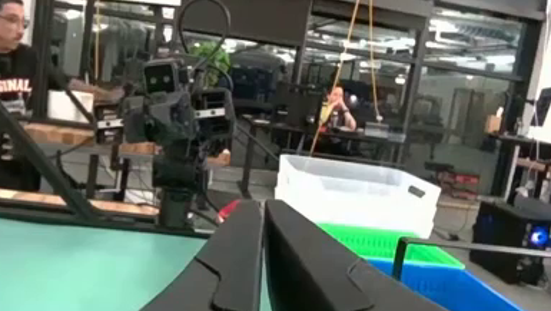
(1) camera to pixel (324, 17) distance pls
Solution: around 174.2 in
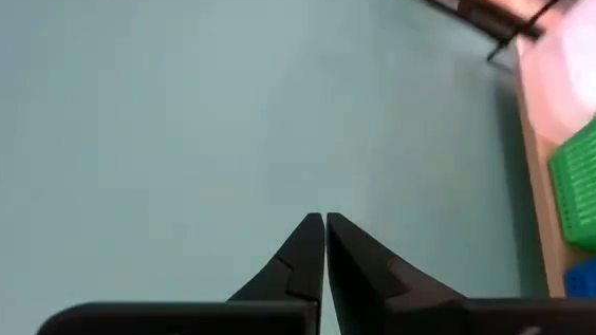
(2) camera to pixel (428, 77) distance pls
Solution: around 14.9 in
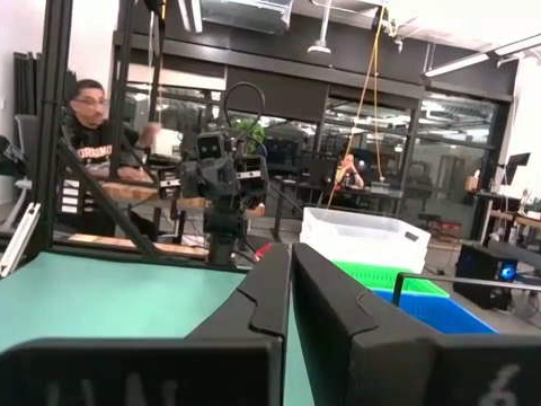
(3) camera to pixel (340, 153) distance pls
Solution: around 175.7 in
